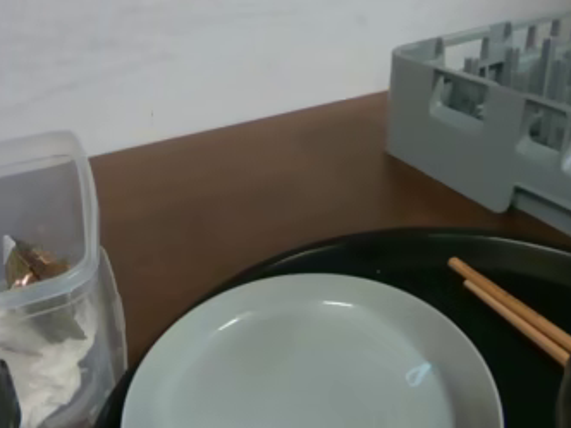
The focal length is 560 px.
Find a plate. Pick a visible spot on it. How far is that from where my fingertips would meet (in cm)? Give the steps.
Where the fingertips would meet: at (286, 388), depth ≈ 9.5 cm
Plate: at (312, 392), depth ≈ 30.6 cm
Forward = object depth − fingertip depth = 30.6 − 9.5 = 21.1 cm
Right of the fingertips ≈ 1.2 cm
Down from the fingertips ≈ 7.7 cm
Straight-line distance = √(forward² + right² + down²) = √(21.1² + 1.2² + 7.7²) = 22.5 cm
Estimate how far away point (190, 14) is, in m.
0.59
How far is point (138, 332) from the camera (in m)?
0.36
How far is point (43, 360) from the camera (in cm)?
26.3
